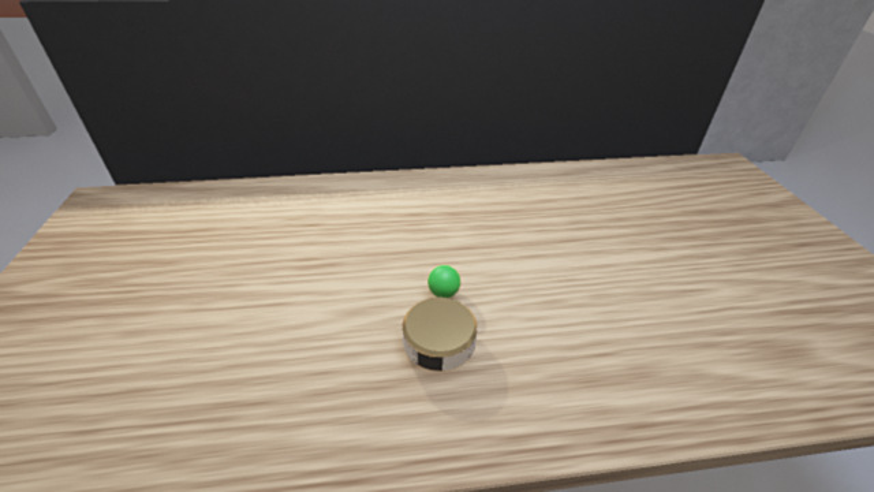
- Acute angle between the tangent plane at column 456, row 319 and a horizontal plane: 0 degrees
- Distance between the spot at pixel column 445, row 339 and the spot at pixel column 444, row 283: 85 mm
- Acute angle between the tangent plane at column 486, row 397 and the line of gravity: 90 degrees
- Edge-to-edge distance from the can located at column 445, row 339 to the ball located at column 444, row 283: 15 mm
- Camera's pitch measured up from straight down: 50 degrees
